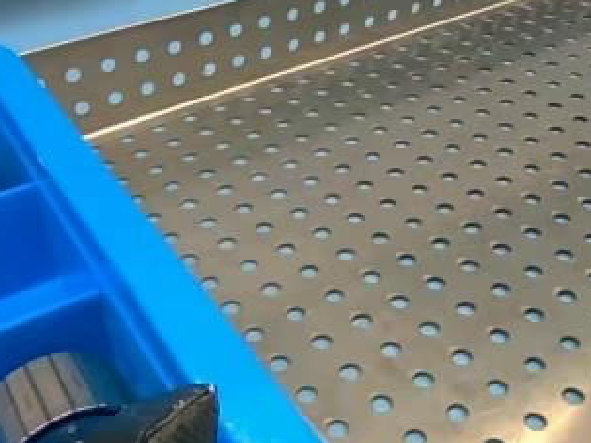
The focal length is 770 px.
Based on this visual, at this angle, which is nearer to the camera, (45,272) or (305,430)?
(305,430)

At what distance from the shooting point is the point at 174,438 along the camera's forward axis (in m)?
0.090

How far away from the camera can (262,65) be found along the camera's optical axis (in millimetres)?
388

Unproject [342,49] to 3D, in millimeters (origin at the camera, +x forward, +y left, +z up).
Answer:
(410, -25, 88)

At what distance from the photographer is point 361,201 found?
300mm

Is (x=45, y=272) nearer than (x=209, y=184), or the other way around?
(x=45, y=272)

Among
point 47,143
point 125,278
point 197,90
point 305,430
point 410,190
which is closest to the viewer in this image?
point 305,430

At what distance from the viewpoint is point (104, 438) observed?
8.4 centimetres

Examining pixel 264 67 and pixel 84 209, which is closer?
pixel 84 209

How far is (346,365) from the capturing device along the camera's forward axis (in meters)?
0.232

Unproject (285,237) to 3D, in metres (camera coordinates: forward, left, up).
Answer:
(0.284, 0.003, -0.006)

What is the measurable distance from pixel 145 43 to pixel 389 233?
0.155 m

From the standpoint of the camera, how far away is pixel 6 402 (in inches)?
7.13

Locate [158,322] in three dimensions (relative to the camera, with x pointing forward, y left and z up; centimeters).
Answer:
(16.6, 2.9, -2.2)

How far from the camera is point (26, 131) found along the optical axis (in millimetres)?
232

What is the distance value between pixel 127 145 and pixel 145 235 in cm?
16.5

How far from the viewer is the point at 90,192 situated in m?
0.206

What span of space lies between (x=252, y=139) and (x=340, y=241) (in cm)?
8.3

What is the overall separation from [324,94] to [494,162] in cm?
9.4

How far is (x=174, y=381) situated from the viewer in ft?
0.537

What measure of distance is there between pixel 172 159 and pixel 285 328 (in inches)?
4.59

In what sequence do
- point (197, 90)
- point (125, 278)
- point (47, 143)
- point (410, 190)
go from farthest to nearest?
1. point (197, 90)
2. point (410, 190)
3. point (47, 143)
4. point (125, 278)

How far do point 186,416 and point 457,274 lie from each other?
0.180 meters
